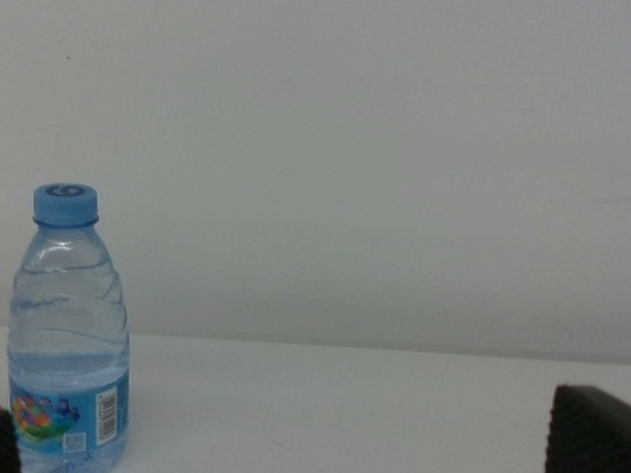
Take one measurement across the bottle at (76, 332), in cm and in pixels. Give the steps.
Actual span: about 6.6 cm
Edges: (9, 332), (128, 332)
Span in pixels = 128 - 9 = 119 px
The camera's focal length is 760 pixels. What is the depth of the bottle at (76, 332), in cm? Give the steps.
Distance = focal length * actual span / span in pixels = 760 * 6.6 / 119 = 42.2 cm
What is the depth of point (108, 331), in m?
0.430
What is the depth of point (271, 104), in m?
0.614
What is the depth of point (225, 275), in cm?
66.9
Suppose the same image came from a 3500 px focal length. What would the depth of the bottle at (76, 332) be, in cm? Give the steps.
Distance = focal length * actual span / span in pixels = 3500 * 6.6 / 119 = 194.1 cm
